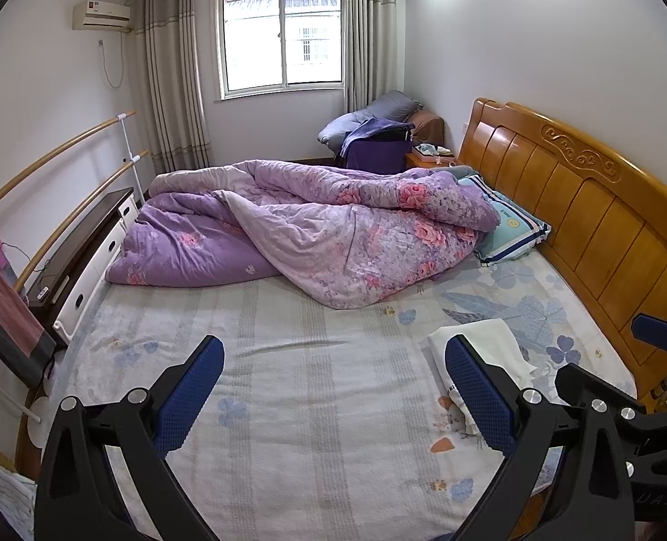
The depth gap between the surface at (374, 390) and the farther surface at (202, 178) is 60.1 centimetres.
In the depth comparison of the surface at (101, 264) and the surface at (290, 353), the closer one is the surface at (290, 353).
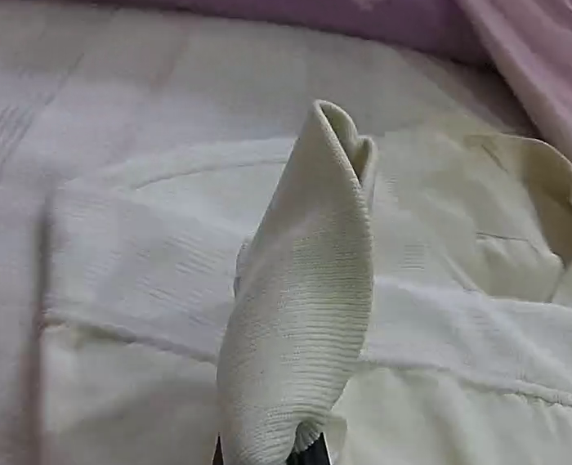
In the depth comparison of the surface at (423, 167) and the surface at (569, 330), the closer one is the surface at (569, 330).
